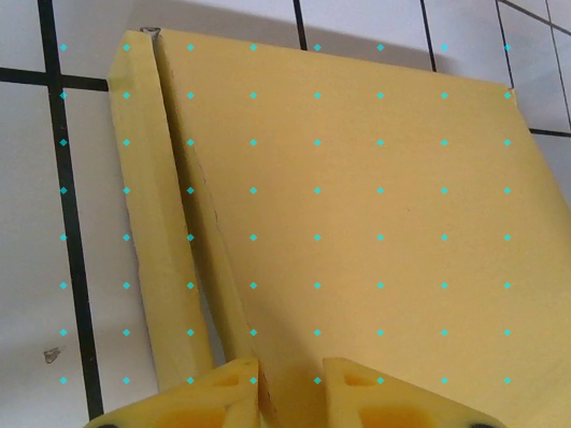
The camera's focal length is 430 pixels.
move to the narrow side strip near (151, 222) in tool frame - left 4 cm, up 2 cm, forward 3 cm
